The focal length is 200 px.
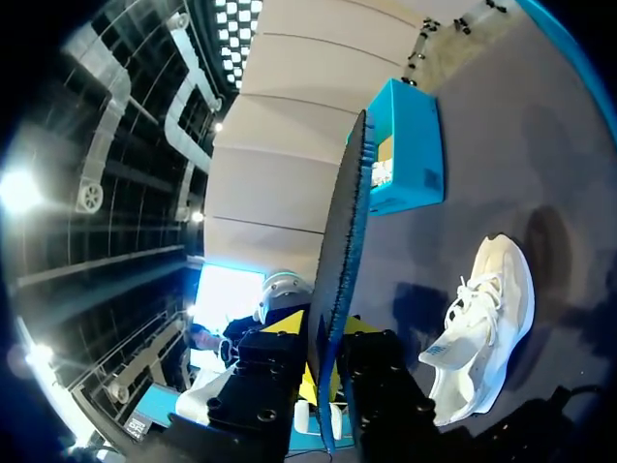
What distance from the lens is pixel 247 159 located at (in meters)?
1.741

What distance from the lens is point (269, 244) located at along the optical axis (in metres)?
1.962

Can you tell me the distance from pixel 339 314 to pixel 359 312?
72.2 centimetres

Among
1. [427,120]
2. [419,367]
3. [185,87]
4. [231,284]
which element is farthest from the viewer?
[185,87]

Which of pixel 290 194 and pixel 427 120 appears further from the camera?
pixel 290 194

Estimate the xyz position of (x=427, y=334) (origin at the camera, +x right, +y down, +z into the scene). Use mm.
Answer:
(251, 220, 339)

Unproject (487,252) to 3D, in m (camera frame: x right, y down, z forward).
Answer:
(0.236, 0.026, 0.191)

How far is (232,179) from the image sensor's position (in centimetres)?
178.2

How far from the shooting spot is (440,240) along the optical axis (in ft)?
1.203

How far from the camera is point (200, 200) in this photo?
4892mm

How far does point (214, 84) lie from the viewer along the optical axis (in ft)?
13.036

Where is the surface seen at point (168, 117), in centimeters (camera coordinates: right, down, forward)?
(-300.6, -240.3, 304.2)

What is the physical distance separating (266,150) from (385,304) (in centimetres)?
161.9

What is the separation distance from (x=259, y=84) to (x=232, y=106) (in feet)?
1.223

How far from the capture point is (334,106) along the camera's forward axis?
197.7 centimetres

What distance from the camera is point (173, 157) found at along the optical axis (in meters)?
3.900

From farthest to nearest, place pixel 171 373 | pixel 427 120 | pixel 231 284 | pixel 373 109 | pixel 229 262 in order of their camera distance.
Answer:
pixel 171 373 → pixel 229 262 → pixel 231 284 → pixel 373 109 → pixel 427 120

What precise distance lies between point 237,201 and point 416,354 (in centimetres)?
183.2

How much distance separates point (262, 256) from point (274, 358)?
77.80 inches

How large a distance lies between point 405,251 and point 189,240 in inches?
221.03

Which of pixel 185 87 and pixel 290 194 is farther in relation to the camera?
pixel 185 87

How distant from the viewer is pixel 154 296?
3670mm

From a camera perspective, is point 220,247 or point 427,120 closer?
point 427,120
